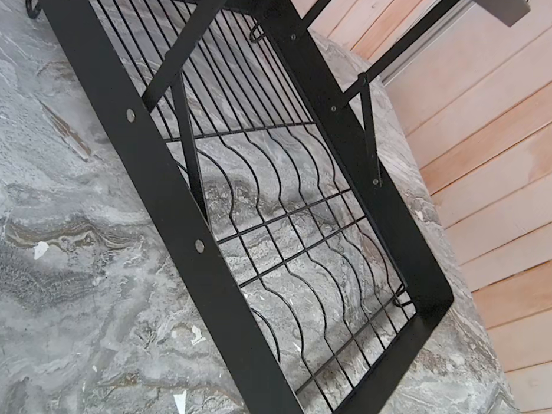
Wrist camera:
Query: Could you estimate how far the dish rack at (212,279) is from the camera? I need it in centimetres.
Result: about 25.6 cm
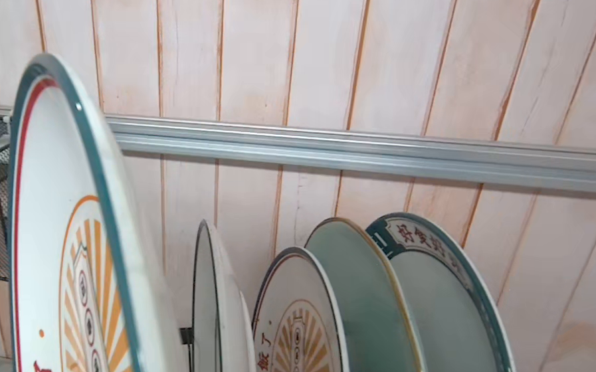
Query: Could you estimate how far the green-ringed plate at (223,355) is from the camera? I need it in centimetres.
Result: about 20.2 cm
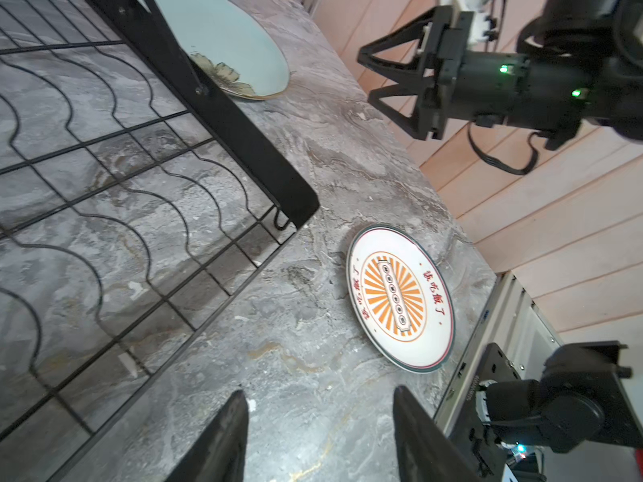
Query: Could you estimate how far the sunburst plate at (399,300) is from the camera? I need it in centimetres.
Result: about 34.7 cm
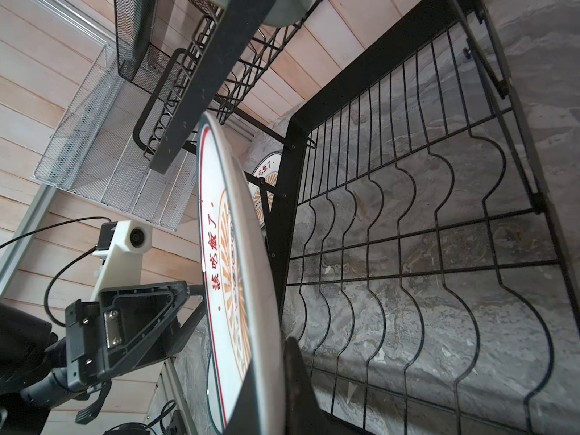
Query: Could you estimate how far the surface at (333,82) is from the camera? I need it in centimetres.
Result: about 37.8 cm
